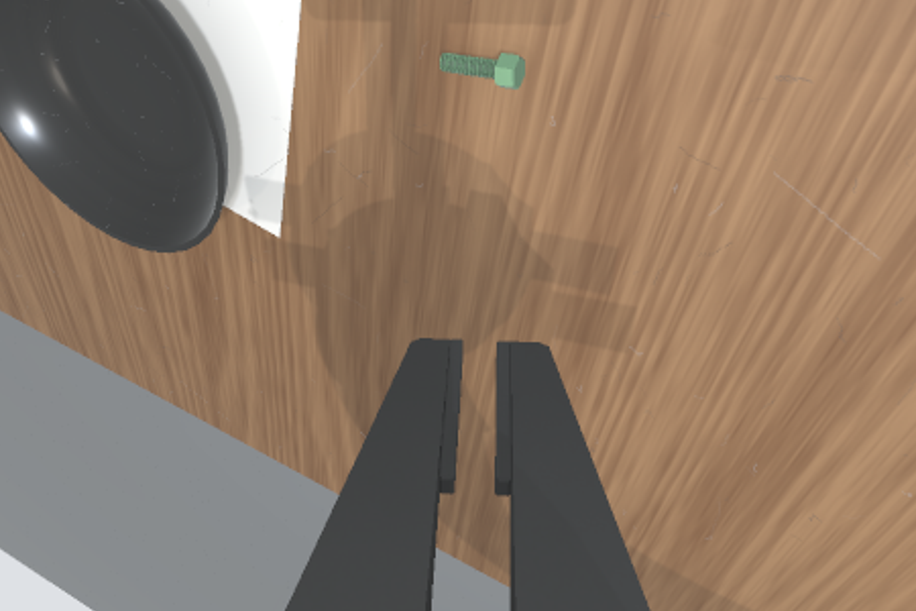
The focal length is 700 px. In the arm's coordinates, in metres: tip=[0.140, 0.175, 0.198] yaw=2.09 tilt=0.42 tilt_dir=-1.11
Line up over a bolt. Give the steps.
Bolt: pixel (487, 68)
Spot straight below the gripper: (633, 124)
Error right in the picture ~ -0.045 m
Error up in the picture ~ 0.011 m
Picture right, in the arm's axes = (cos(yaw), sin(yaw)) = (cos(2.09), sin(2.09)) = (-0.496, 0.868)
Picture up, in the arm's axes = (-sin(yaw), cos(yaw)) = (-0.868, -0.496)
Move = error right * picture right + error up * picture up = -0.045 * (-0.496, 0.868) + 0.011 * (-0.868, -0.496) = (0.013, -0.045) m
Target = tip + move = (0.140, 0.175) + (0.013, -0.045) = (0.153, 0.130) m
Length of the move = sqrt(0.013**2 + (-0.045)**2) = 0.047 m
Lined up already (within 0.02 m)? 0.047 >= 0.02, so no
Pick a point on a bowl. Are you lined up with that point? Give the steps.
Bowl: pixel (92, 82)
Spot straight below the gripper: (633, 124)
Error right in the picture ~ -0.232 m
Error up in the picture ~ -0.033 m, after correcting for the viewing angle (in raw pixels, the point is above the landing spot)
Picture right, in the arm's axes = (cos(yaw), sin(yaw)) = (cos(2.09), sin(2.09)) = (-0.496, 0.868)
Picture up, in the arm's axes = (-sin(yaw), cos(yaw)) = (-0.868, -0.496)
Move = error right * picture right + error up * picture up = -0.232 * (-0.496, 0.868) + (-0.033) * (-0.868, -0.496) = (0.144, -0.185) m
Target = tip + move = (0.140, 0.175) + (0.144, -0.185) = (0.284, -0.010) m
Length of the move = sqrt(0.144**2 + (-0.185)**2) = 0.234 m
Lined up (within 0.02 m)? 0.234 >= 0.02, so no
